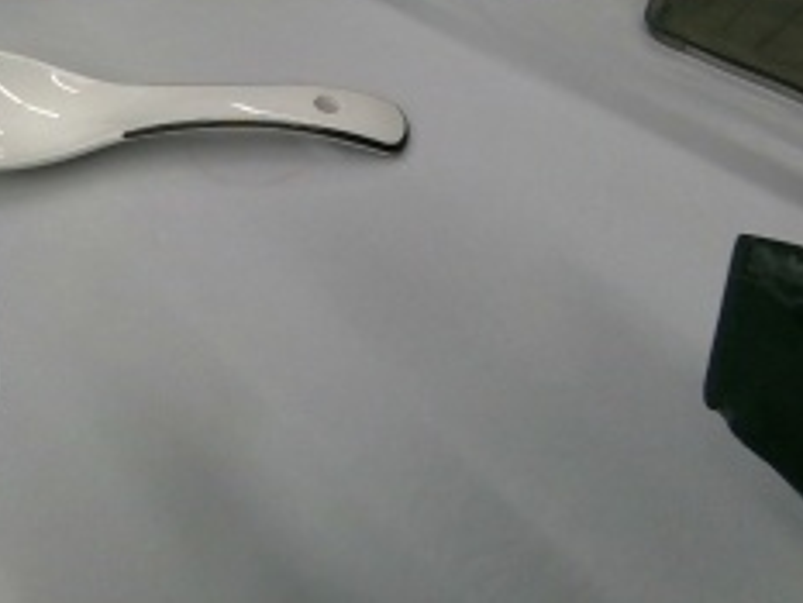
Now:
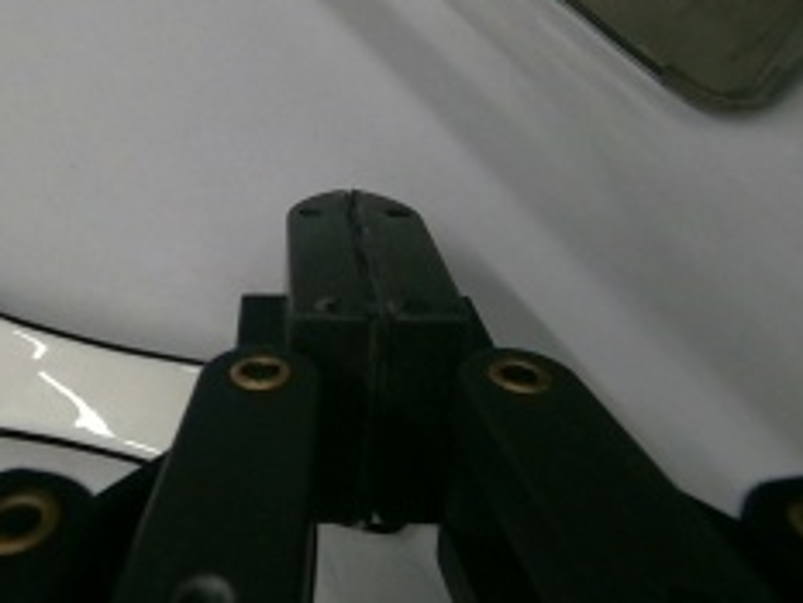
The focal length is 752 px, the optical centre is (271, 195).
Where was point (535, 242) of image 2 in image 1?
[447, 45]
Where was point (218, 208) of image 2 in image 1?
[267, 56]
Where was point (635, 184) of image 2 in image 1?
[495, 16]
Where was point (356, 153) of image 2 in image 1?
[343, 24]
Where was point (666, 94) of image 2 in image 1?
out of view
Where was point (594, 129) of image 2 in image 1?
out of view
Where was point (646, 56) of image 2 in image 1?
out of view
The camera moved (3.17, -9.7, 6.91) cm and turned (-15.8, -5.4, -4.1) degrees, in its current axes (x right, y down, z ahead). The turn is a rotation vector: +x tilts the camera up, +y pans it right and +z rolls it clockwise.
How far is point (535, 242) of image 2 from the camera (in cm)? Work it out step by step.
In image 1: (447, 45)
Lens distortion: small
Corrected for the turn = (447, 45) rotated by (15.8, 5.4, 4.1) degrees = (566, -180)
Parallax in y = -180 - 242 = -422 px
Pixels from centre = -180 - 195 = -375 px
Depth = (focal length × move down - pixels from centre × move ahead) / parallax = (752 × (-9.7) - (-375) × 6.91) / (-422) = (-7294.4 - (-2591.25)) / (-422) = -4703.15 / (-422) = 11.1 cm
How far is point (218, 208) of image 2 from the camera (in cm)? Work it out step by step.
In image 1: (267, 56)
Lens distortion: small
Corrected for the turn = (267, 56) rotated by (15.8, 5.4, 4.1) degrees = (360, -175)
Parallax in y = -175 - 208 = -383 px
Pixels from centre = -175 - 195 = -370 px
Depth = (focal length × move down - pixels from centre × move ahead) / parallax = (752 × (-9.7) - (-370) × 6.91) / (-383) = (-7294.4 - (-2556.7)) / (-383) = -4737.7 / (-383) = 12.4 cm
